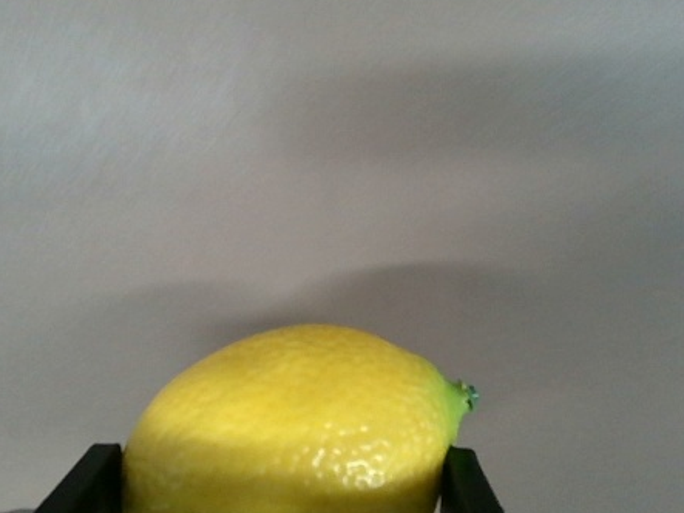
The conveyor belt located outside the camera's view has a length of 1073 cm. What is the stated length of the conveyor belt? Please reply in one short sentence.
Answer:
The stated length of the conveyor belt is 1073 cm.
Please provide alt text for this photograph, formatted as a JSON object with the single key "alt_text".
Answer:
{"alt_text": "A yellow lemon with a green stem end, positioned between two black gripper fingers against a plain grey surface."}
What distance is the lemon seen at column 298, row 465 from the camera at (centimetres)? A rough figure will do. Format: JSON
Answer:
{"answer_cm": 13}
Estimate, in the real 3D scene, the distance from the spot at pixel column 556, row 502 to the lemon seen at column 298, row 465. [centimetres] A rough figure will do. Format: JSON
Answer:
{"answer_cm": 15}
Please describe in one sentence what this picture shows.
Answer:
The picture shows a lemon between two black gripper fingers at the bottom of the frame, with a plain grey surface marked by soft shadows behind it.
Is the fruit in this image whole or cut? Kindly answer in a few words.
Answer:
It appears whole.
